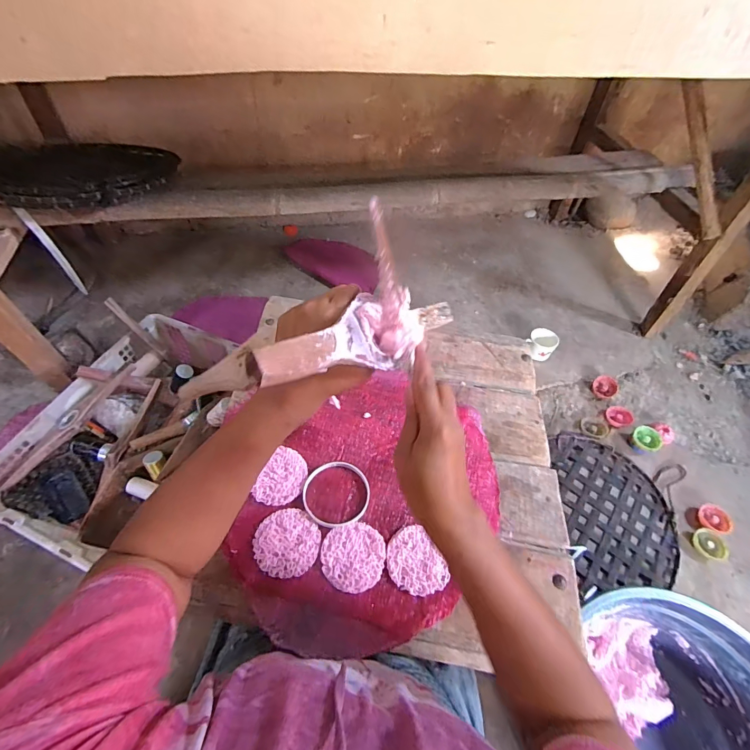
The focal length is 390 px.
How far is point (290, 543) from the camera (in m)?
0.488
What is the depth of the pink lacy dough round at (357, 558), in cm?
48.5
